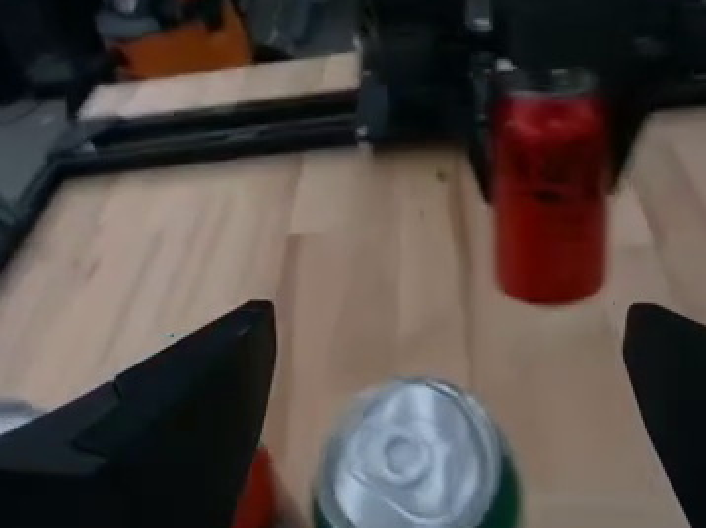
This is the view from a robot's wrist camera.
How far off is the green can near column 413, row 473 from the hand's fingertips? 85 millimetres
